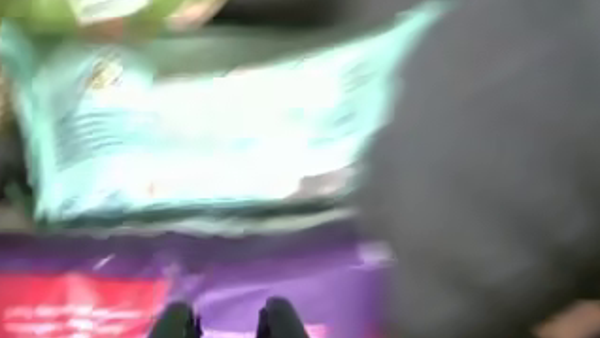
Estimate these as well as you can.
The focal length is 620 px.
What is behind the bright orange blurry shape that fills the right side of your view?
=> The large blurry shape on the right is dark grey, not orange.
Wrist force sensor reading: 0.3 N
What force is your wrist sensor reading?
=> 0.3 N
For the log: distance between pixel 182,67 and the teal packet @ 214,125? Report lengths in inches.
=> 0.8
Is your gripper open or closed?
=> It looks open.
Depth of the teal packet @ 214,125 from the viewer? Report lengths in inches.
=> 7.3
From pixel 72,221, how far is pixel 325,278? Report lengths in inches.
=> 3.1
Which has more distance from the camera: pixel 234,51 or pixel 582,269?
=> pixel 582,269
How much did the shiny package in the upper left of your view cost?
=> I can't tell its price from the photo.
